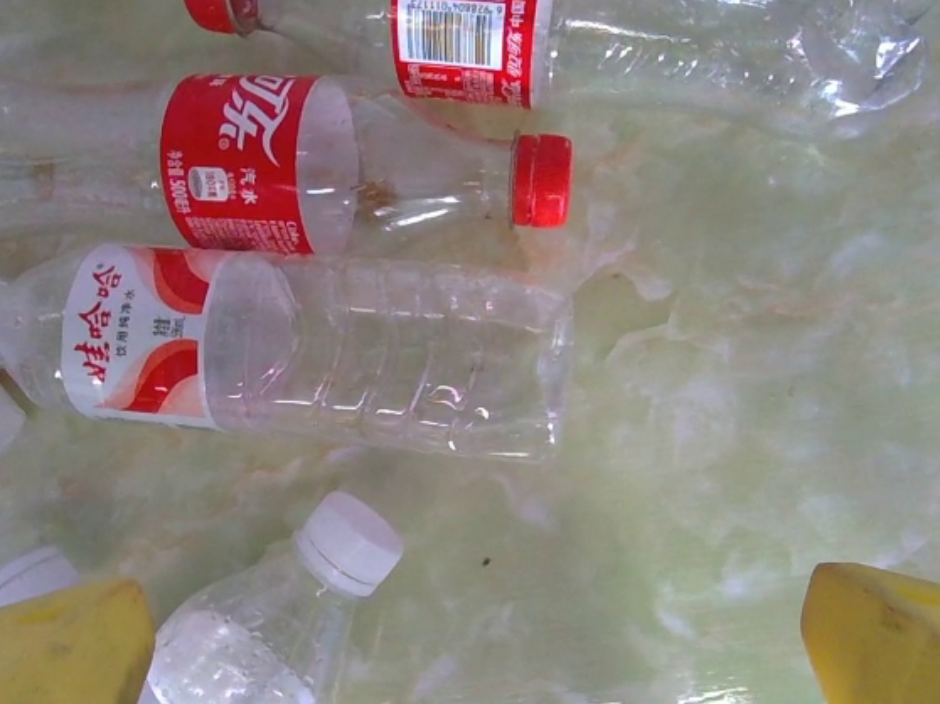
Input: Distance of the red cap at pixel column 543, row 157 from the lens?
Output: 0.21 m
Input: Width of the red cap at pixel column 543, row 157 please.
Output: 0.02 m
Input: Tell me the actual length of the red cap at pixel column 543, row 157.
Output: 0.03 m
Input: Report the point-to-point distance between the red label at pixel column 231, row 127 and the red cap at pixel column 543, row 157.
Output: 0.10 m
